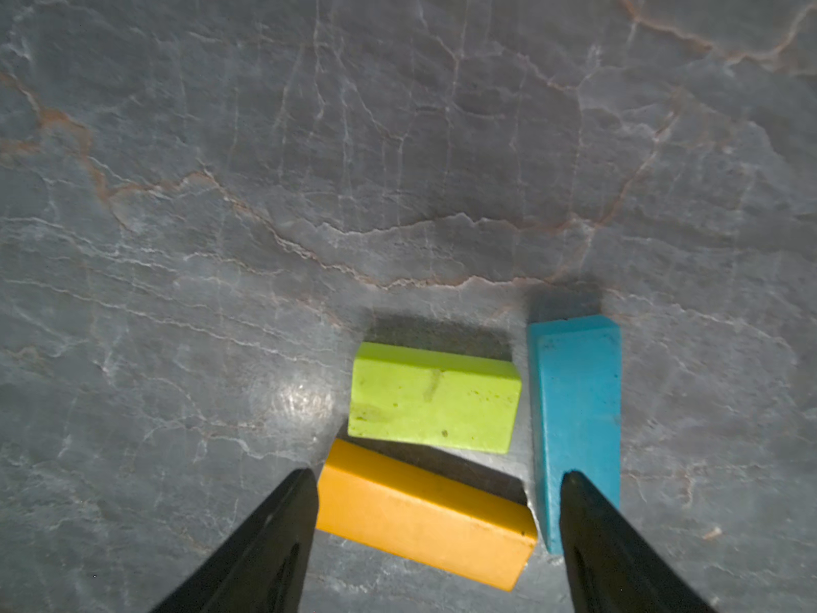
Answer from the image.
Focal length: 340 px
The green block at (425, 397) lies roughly 3cm from the fingertips.
